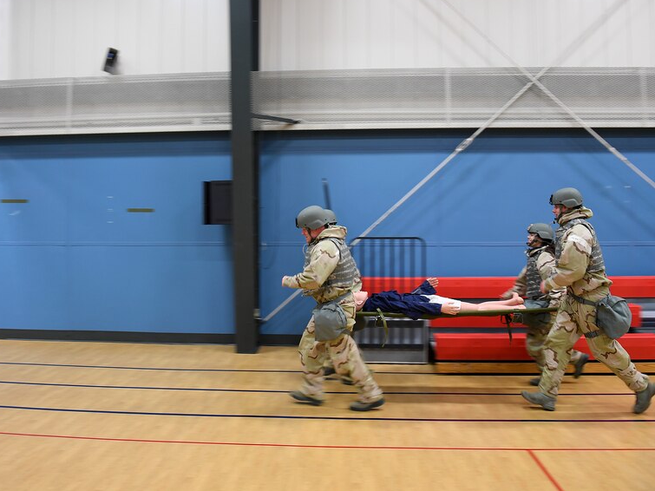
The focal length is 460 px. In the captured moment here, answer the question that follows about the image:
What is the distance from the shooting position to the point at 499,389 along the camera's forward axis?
489 cm

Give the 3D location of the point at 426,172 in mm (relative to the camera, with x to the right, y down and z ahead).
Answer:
(1459, -1081, 6724)

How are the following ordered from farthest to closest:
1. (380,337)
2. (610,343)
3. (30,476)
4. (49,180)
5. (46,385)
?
(49,180) > (380,337) > (46,385) > (610,343) > (30,476)

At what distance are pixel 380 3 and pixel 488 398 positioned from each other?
18.4ft

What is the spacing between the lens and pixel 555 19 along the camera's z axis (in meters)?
6.63

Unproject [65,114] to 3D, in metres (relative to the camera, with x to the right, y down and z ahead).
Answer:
(-4.02, -2.02, 7.06)

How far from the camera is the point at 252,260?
6496 mm

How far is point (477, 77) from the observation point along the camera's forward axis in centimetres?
655

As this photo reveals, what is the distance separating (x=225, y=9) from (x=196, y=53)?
78 centimetres

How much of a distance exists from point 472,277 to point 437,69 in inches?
119

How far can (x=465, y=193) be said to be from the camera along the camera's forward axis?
6710 mm

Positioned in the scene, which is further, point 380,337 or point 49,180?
point 49,180

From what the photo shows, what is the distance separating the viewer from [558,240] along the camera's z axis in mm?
4416

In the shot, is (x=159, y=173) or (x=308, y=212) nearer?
(x=308, y=212)

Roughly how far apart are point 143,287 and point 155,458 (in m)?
4.05

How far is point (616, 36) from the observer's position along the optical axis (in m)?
6.58

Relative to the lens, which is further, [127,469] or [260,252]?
[260,252]

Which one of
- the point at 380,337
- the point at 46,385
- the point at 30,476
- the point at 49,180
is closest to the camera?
the point at 30,476

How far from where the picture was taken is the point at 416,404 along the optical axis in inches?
177

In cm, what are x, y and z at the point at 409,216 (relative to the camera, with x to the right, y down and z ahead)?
(122, -43, 674)

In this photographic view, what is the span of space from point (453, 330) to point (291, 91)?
4.12 metres

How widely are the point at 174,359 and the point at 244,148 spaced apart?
9.84ft

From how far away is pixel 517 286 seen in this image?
5.36 metres
